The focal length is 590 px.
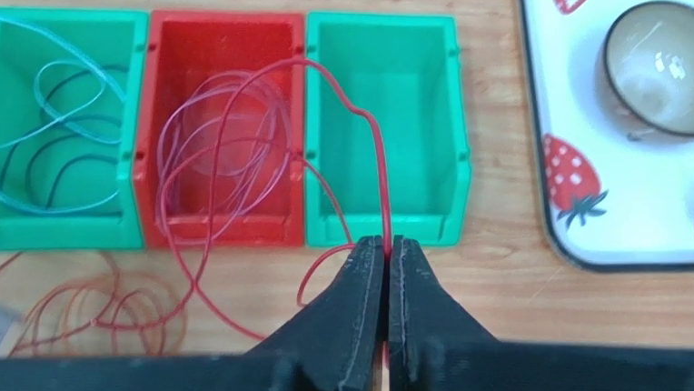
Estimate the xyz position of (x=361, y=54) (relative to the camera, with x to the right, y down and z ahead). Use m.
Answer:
(0.013, -0.122, 0.505)

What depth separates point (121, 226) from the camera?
1.457 feet

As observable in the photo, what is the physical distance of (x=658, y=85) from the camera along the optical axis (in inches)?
20.67

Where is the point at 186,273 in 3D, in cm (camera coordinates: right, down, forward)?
(-12.7, 6.2, 47.9)

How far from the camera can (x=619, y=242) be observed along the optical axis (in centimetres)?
49.0

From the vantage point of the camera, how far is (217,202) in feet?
1.624

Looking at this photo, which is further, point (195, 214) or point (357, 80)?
point (357, 80)

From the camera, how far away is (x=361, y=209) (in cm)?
49.6

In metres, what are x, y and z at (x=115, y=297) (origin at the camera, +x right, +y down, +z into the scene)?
(-0.181, 0.080, 0.473)

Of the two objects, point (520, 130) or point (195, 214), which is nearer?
point (195, 214)

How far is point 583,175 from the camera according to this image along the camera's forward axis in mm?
510

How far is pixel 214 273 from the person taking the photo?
480 millimetres

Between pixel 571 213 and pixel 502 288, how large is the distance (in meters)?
0.092

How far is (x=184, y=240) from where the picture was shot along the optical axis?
0.452 meters

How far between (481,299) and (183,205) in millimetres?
258

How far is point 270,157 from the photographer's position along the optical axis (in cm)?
50.8

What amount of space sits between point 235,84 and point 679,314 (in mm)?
433

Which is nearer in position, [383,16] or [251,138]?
[383,16]

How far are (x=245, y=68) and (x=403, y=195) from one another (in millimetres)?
182

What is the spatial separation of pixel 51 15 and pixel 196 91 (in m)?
0.124

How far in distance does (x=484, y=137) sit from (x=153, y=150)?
281mm
